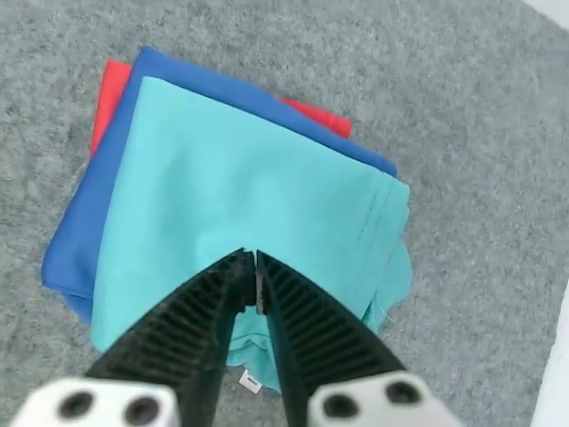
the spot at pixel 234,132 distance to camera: 21.8cm.
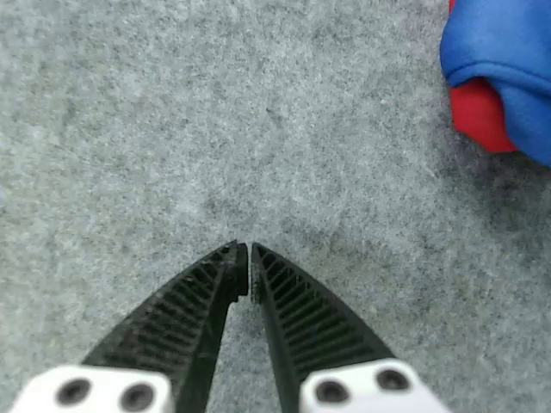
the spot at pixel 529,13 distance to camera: 10.3cm.
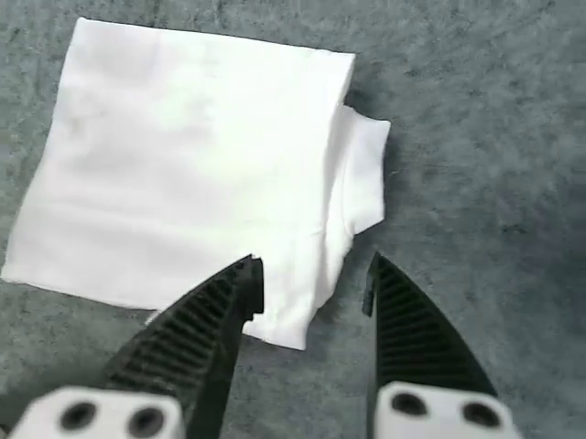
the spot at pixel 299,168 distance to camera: 20.6cm.
